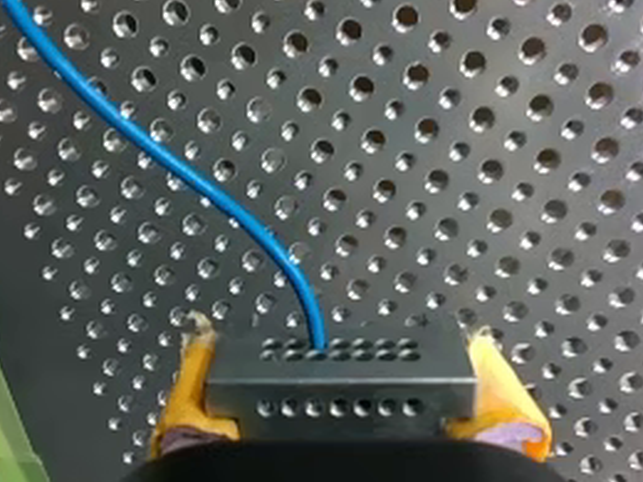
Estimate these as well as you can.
lens-to-grey connector block at (340,389) distance: 11.1 centimeters
excess range of the point at (77,460) relative to the point at (431,297): 6.0 centimeters
camera-to-point at (119,302) distance: 32.4 centimeters
depth order the point at (3,280) vs the point at (226,379) - farther: The point at (3,280)
range to the point at (579,186): 27.6 centimeters
the point at (424,134) range from camera: 28.0 centimeters
